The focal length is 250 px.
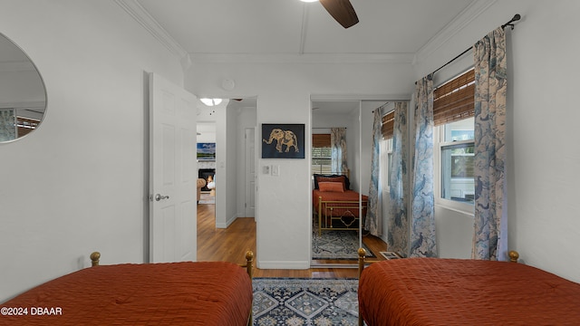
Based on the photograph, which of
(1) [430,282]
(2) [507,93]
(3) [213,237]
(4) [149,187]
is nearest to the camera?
(1) [430,282]

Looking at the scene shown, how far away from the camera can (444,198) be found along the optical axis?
8.57 feet

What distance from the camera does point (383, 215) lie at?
3207 mm

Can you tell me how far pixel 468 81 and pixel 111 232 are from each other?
3179mm

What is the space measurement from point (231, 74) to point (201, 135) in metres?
6.98

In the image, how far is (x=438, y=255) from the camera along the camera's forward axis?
2.56 metres

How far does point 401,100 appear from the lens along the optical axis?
10.1 feet

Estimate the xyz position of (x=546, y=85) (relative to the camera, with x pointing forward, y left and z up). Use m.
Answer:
(1.51, -1.56, 0.47)

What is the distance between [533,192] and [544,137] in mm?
353

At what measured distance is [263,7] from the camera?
211cm

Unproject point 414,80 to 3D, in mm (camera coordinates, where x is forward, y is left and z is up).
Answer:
(3049, -1535, 1021)

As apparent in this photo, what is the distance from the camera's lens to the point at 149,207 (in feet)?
7.45

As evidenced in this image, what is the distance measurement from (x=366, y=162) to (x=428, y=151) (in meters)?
0.70

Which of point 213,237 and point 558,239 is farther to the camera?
point 213,237

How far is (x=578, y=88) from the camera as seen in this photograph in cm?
133

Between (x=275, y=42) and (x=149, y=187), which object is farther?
(x=275, y=42)

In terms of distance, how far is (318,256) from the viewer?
124 inches

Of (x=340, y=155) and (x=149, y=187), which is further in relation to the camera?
(x=340, y=155)

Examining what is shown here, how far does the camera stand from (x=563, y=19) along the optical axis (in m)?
1.42

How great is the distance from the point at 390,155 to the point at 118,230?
2973 mm

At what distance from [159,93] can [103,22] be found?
65 centimetres

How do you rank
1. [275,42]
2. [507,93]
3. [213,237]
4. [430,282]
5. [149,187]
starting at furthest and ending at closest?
[213,237]
[275,42]
[149,187]
[507,93]
[430,282]

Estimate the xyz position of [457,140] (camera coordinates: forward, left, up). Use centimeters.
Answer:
(241, -163, 22)
